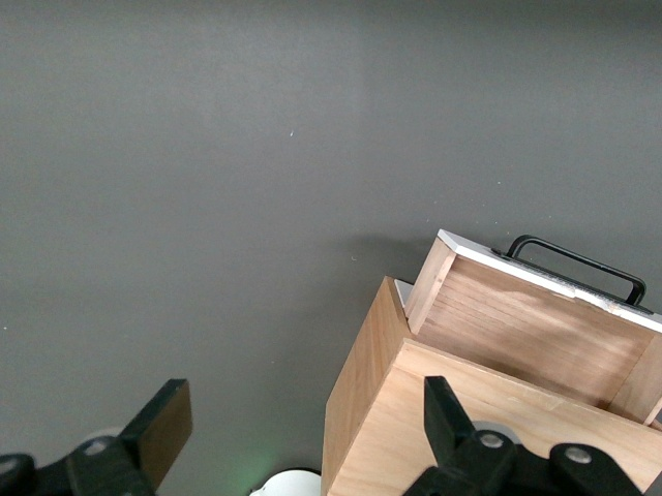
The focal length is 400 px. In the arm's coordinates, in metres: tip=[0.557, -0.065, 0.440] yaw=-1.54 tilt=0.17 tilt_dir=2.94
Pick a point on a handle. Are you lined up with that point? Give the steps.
Handle: at (524, 240)
Spot straight below the gripper: (339, 217)
Offset right in the picture ≈ 0.212 m
Offset up in the picture ≈ -0.004 m
Picture right, in the arm's axes = (cos(yaw), sin(yaw)) = (cos(-1.54), sin(-1.54)) = (0.031, -1.000)
Picture up, in the arm's axes = (-sin(yaw), cos(yaw)) = (1.000, 0.031)
Move = offset right × picture right + offset up × picture up = 0.212 × (0.031, -1.000) + (-0.004) × (1.000, 0.031) = (0.003, -0.212) m
Target = tip + move = (0.557, -0.065) + (0.003, -0.212) = (0.560, -0.277) m
Length of the move = √(0.003² + (-0.212)²) = 0.212 m
Lined up (within 0.02 m)? 0.212 ≥ 0.02, so no
